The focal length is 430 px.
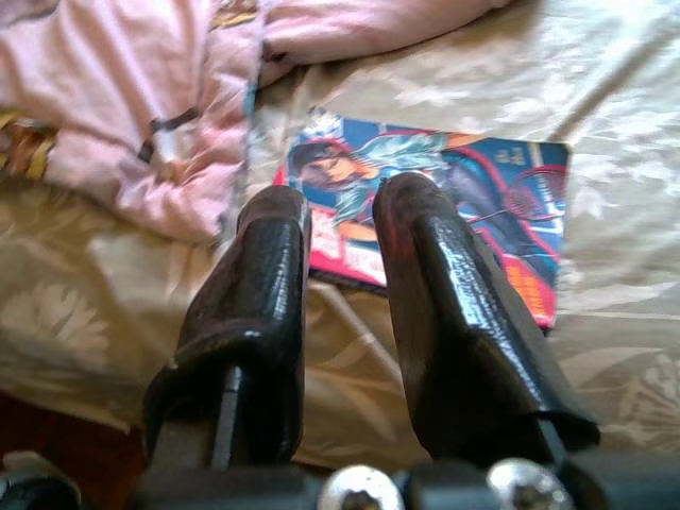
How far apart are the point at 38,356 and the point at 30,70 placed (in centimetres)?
23.2

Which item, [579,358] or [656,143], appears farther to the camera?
[656,143]

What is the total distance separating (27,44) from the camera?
350mm

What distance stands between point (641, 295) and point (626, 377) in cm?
5.4

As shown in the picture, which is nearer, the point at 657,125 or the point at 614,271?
the point at 614,271

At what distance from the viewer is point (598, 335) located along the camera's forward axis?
255 mm

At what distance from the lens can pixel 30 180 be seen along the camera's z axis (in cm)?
36.1

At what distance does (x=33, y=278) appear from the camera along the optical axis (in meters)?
0.33

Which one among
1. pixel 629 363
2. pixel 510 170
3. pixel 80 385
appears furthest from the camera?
pixel 80 385

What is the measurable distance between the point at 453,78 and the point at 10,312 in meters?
0.43

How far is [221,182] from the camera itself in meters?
0.32

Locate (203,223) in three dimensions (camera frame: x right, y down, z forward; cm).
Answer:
(-9.5, -2.0, 30.5)

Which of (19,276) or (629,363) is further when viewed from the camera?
(19,276)

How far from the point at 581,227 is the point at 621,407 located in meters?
0.12

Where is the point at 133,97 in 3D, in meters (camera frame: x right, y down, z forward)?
(-0.167, -0.127, 0.348)

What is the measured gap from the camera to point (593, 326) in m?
0.26

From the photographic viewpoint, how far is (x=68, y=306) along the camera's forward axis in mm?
326

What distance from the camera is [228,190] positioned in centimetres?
32.3

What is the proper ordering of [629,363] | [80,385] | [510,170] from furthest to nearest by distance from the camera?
1. [80,385]
2. [510,170]
3. [629,363]

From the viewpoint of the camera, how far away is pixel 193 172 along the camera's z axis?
0.33 meters

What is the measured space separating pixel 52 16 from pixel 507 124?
40.0 cm

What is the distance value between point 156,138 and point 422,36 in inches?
10.57

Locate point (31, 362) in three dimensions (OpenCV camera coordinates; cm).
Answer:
(-27.1, 9.9, 37.7)
